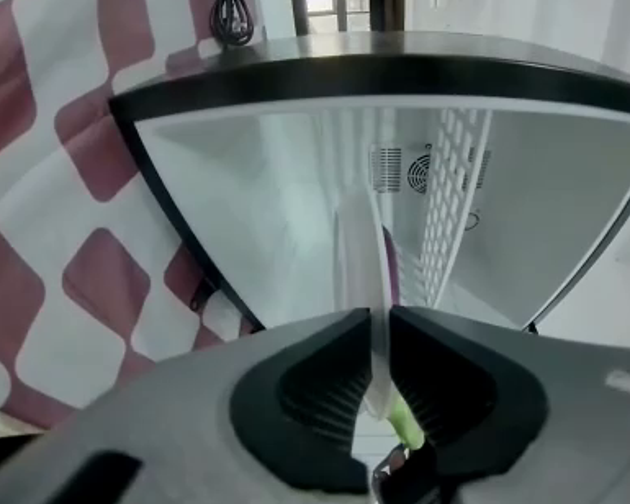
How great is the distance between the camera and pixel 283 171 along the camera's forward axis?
0.41 meters

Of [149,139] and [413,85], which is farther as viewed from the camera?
[149,139]

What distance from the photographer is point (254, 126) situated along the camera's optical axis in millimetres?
325

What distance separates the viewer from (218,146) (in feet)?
0.83

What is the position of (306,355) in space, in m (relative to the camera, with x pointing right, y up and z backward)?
(-0.003, -0.032, -0.078)

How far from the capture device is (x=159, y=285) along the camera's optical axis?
0.26 metres

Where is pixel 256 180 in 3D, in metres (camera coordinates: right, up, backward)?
(-0.088, 0.100, -0.351)

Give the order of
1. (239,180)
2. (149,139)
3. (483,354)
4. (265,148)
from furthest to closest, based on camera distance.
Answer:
(265,148) → (239,180) → (149,139) → (483,354)

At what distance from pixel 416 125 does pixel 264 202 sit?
261mm

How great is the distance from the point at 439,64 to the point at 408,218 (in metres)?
0.38

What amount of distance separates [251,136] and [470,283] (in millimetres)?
448

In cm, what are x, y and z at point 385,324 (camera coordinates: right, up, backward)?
(3.1, -3.4, -11.0)

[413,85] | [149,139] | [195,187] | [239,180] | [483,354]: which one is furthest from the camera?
[239,180]

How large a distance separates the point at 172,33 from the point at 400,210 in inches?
17.15

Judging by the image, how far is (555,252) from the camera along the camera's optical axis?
8.60 inches

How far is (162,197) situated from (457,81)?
27.0 centimetres

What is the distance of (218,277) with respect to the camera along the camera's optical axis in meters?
0.32

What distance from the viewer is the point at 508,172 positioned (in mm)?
297

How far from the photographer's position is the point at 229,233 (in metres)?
0.30

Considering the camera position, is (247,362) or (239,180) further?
(239,180)

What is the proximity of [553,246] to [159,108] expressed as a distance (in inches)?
16.37

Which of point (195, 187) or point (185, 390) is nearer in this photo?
point (185, 390)

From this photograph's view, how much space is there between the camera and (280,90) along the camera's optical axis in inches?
4.58
